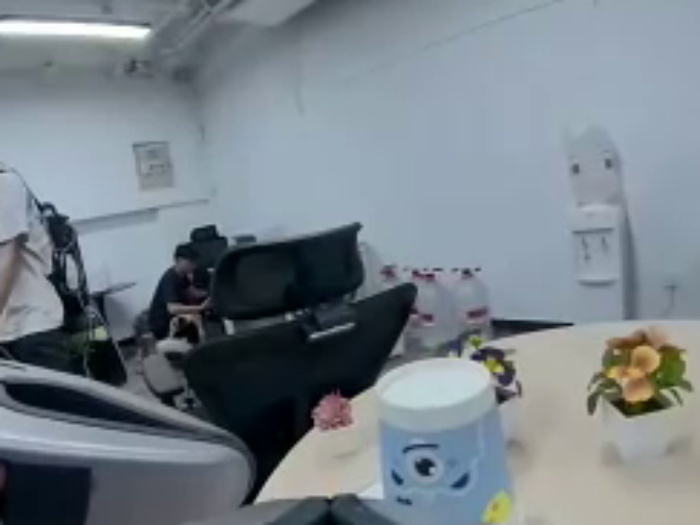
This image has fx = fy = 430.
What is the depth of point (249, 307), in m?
0.83
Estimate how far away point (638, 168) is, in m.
2.16
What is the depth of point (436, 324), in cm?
302.3
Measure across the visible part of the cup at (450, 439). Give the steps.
Real size ≈ 5.6 cm
Edges: (378, 439), (505, 439)
Size in the image = 505 − 378 = 127 px
